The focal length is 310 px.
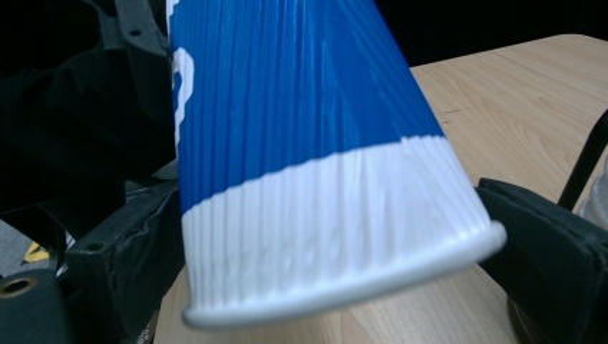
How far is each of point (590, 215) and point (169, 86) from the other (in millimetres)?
170

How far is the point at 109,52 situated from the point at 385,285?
0.293ft

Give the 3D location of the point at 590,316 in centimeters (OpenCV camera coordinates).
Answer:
(5.0, 2.5, 5.4)

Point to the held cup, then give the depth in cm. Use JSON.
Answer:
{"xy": [309, 187], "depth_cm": 5.4}

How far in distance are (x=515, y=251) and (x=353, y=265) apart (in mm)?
43

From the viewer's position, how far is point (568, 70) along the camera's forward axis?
15.42 inches

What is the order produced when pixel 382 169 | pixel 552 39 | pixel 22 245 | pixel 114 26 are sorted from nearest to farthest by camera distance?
1. pixel 382 169
2. pixel 114 26
3. pixel 552 39
4. pixel 22 245

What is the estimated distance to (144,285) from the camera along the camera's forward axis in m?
0.07

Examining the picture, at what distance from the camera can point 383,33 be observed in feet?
0.22

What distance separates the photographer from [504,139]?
307 millimetres

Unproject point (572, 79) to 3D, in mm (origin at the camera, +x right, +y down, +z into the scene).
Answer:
(328, -114, 375)

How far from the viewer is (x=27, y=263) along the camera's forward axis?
1085 mm

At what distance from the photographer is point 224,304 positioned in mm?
57

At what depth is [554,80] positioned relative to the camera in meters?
0.38

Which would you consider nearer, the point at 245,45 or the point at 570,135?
the point at 245,45

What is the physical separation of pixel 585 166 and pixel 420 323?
0.12 meters

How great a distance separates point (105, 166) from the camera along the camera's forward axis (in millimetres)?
282

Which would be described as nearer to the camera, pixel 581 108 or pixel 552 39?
pixel 581 108
